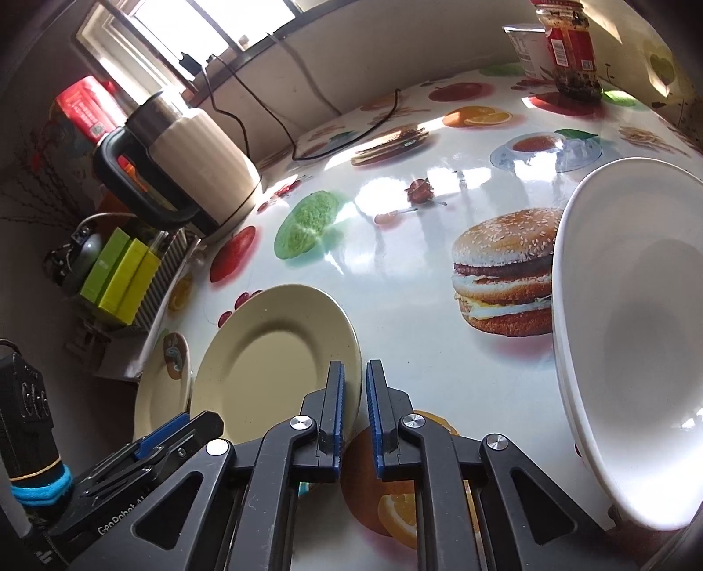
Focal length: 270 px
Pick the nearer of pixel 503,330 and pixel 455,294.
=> Pixel 503,330.
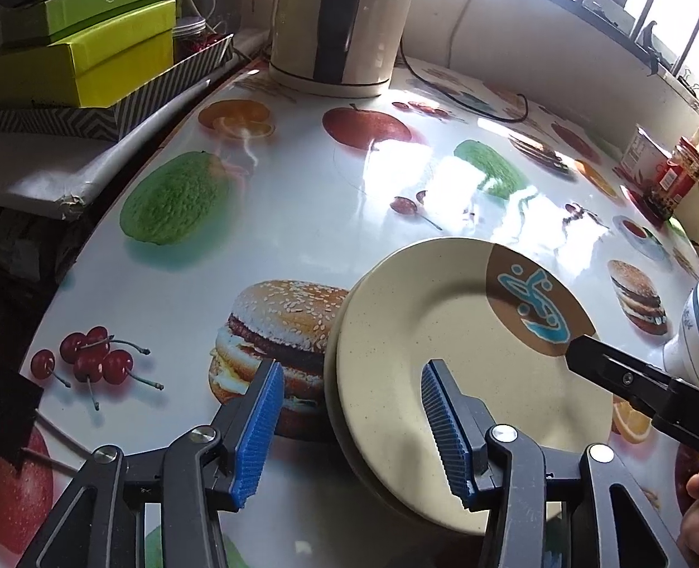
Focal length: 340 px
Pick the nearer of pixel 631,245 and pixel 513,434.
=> Pixel 513,434.
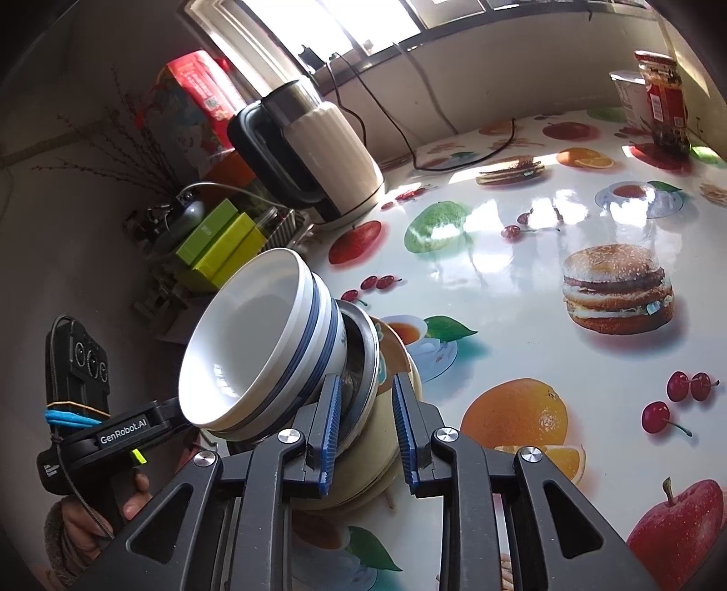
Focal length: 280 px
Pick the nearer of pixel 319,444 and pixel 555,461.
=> Pixel 319,444.
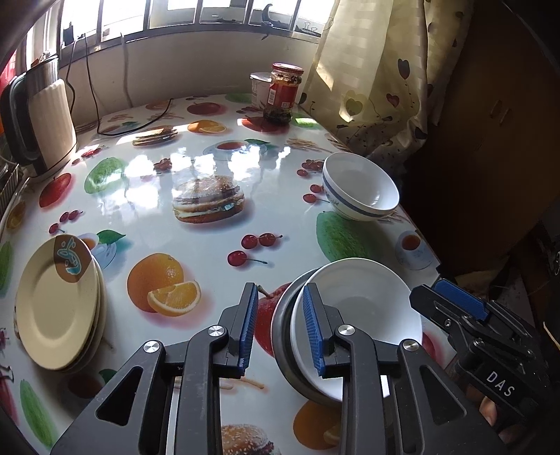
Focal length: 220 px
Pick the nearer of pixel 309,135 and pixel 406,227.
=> Pixel 406,227.
